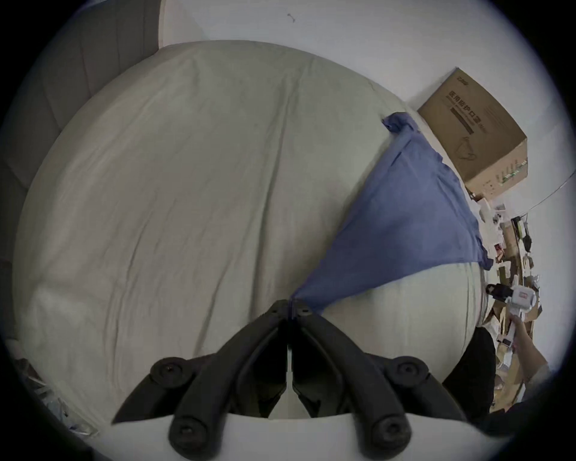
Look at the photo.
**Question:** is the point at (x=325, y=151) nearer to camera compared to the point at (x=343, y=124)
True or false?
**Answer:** True

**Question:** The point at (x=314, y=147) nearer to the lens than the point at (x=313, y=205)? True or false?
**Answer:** False

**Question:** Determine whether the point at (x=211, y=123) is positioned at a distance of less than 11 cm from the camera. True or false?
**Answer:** False

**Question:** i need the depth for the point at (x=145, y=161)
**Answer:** The point at (x=145, y=161) sits 13.6 cm from the camera.

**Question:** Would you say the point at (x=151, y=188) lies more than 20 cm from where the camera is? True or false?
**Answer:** False

